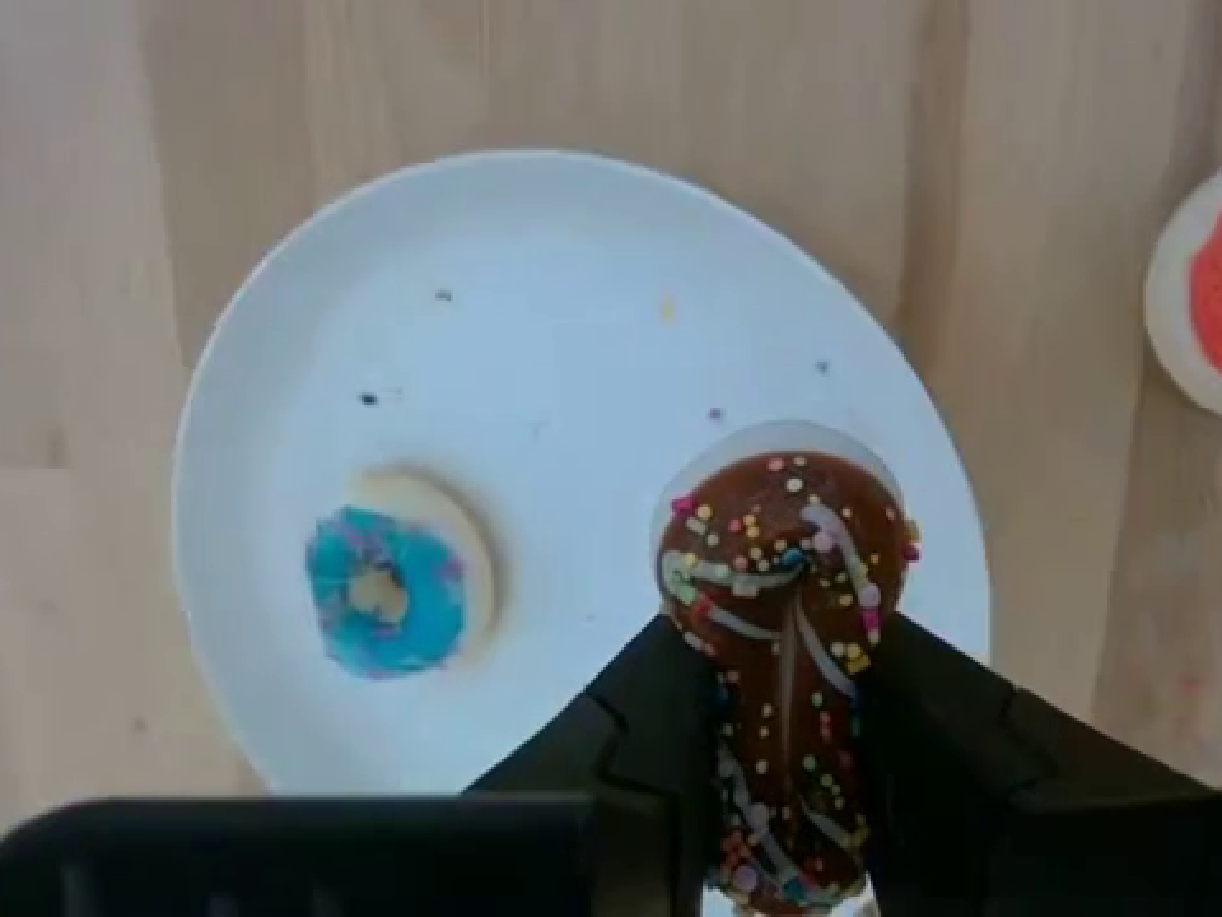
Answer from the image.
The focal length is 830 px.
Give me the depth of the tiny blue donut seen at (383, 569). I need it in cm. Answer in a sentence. In this image, the depth of the tiny blue donut seen at (383, 569) is roughly 19.1 cm.
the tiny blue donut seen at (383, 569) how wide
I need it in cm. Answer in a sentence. The tiny blue donut seen at (383, 569) is approximately 3.7 cm in width.
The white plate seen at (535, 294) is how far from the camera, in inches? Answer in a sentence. The range from the camera to the white plate seen at (535, 294) is 7.2 in.
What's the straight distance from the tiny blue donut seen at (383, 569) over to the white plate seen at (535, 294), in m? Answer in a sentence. The distance separating the tiny blue donut seen at (383, 569) and the white plate seen at (535, 294) is roughly 0.073 m.
